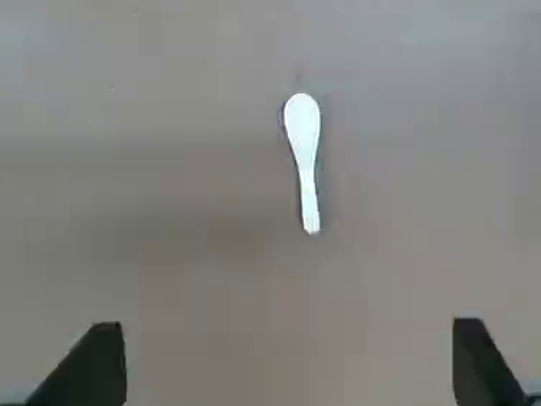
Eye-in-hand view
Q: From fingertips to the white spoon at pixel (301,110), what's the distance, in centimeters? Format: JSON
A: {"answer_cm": 41.7}
